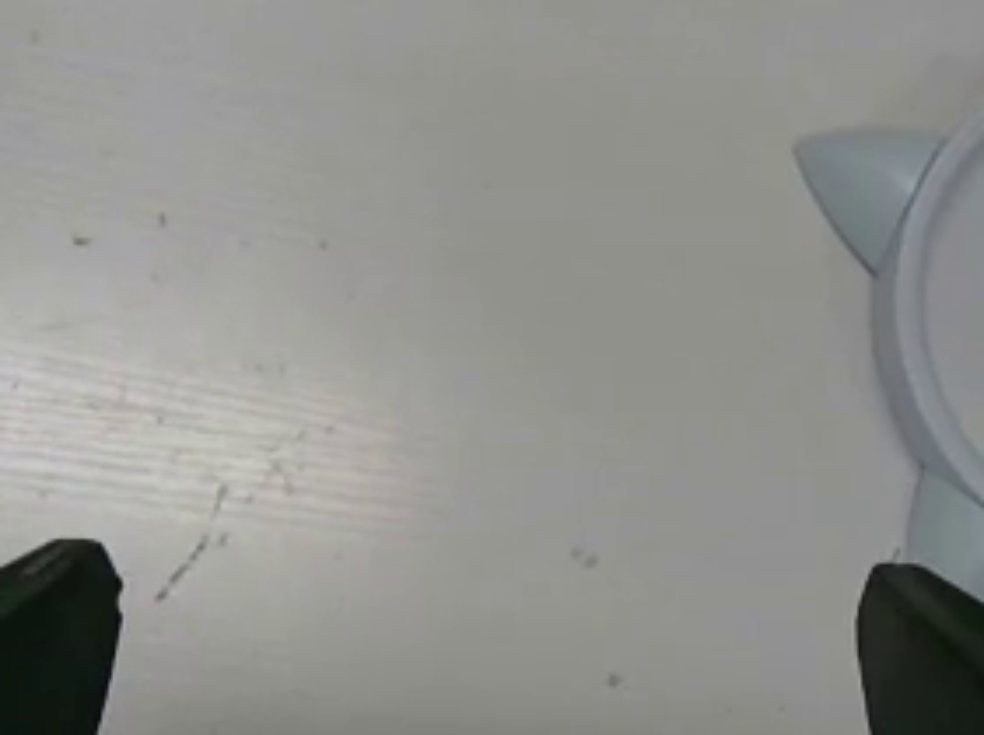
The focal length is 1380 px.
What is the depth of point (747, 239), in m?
0.47
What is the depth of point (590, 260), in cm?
46.0
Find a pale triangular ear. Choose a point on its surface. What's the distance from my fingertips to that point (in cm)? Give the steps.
Where the fingertips would meet: at (479, 579), depth ≈ 14.9 cm
Pale triangular ear: at (859, 169), depth ≈ 48.0 cm
Ahead = object depth - fingertip depth = 48.0 - 14.9 = 33.1 cm
Right of the fingertips ≈ 11.9 cm
Down from the fingertips ≈ -10.6 cm
Total distance = sqrt(ahead^2 + right^2 + down^2) = sqrt(33.1^2 + 11.9^2 + (-10.6)^2) = 36.7 cm
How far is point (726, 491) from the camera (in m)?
0.46
